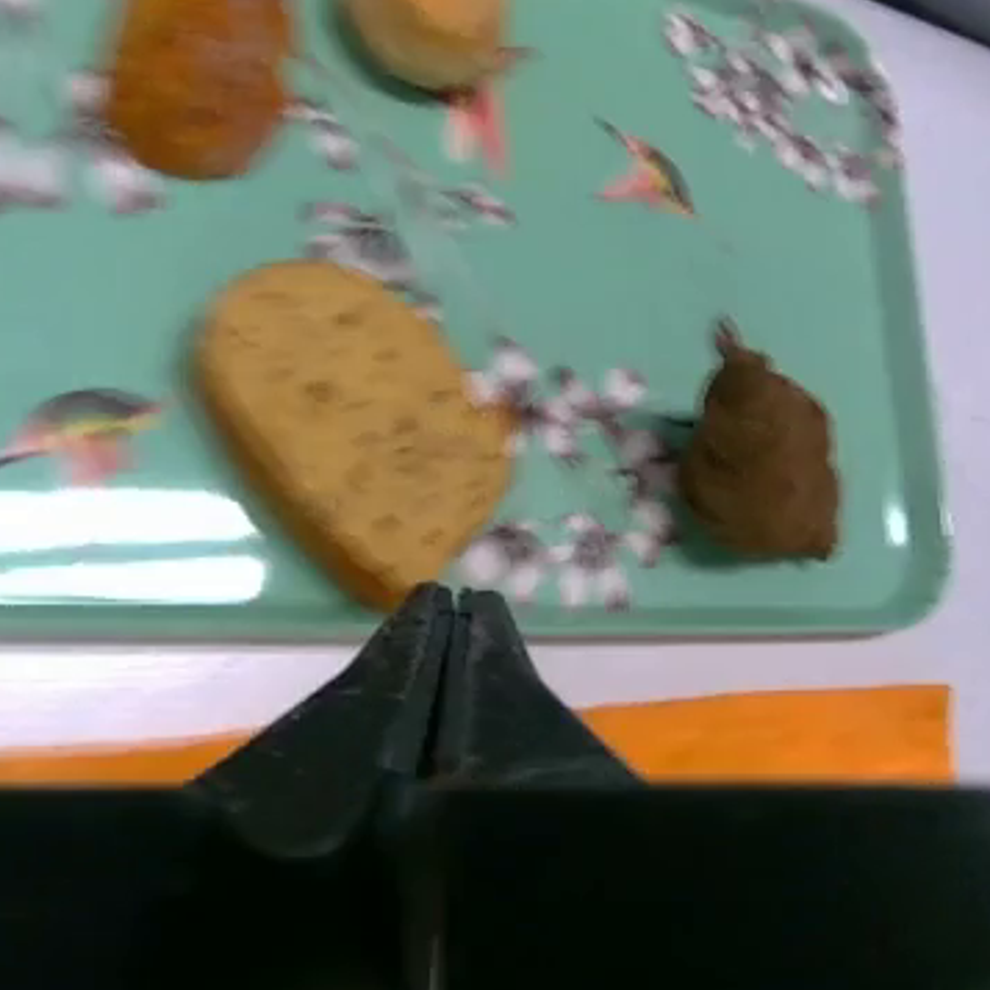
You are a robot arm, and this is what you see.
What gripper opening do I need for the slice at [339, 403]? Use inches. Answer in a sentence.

The true width of the slice at [339, 403] is 4.3 in.

